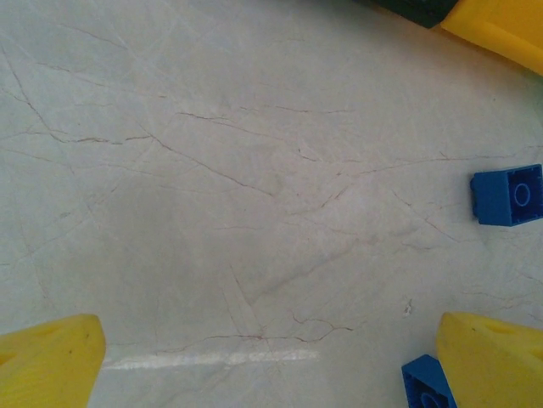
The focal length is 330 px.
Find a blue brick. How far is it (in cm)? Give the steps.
Pixel: (509, 194)
Edges: (504, 169), (512, 225)
Span in pixels = √((512 - 504)² + (225 - 169)²) = 57 px
Real span ≈ 3.1 cm
Distance from the camera = focal length × real span / span in pixels = 330 × 3.1 / 57 = 17.9 cm
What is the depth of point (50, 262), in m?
0.126
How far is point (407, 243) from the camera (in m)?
0.188
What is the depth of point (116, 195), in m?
0.134
